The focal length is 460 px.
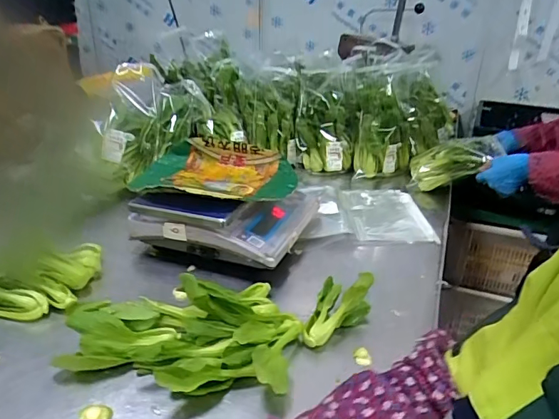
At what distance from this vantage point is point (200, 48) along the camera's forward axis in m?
1.77

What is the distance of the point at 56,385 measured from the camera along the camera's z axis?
603 mm

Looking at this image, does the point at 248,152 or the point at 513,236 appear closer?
the point at 248,152

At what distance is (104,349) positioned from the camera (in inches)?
24.45

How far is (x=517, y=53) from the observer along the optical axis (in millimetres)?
1938

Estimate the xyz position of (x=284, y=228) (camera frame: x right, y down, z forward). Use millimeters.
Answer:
(11, 37, 900)

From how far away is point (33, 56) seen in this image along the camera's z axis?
3.708ft

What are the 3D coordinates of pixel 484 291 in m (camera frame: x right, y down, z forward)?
(0.784, 0.315, 1.742)

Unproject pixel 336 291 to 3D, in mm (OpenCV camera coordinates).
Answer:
(92, 131, 732)

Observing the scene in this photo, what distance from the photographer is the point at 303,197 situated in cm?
101.0

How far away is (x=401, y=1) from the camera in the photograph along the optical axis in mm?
2312

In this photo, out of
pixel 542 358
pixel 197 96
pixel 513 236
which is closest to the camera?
pixel 542 358

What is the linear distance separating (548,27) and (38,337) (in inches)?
83.55

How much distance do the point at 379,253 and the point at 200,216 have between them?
1.214ft

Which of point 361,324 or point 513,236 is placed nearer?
point 361,324

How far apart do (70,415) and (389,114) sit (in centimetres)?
108.2

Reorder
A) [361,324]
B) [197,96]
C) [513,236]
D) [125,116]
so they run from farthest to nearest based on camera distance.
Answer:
1. [513,236]
2. [197,96]
3. [125,116]
4. [361,324]

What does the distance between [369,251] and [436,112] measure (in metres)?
0.67

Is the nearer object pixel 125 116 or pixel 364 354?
pixel 364 354

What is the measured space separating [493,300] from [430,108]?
33.22 inches

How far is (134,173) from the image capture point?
42.48 inches

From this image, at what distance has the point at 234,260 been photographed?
0.84 m

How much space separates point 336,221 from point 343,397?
0.68 metres
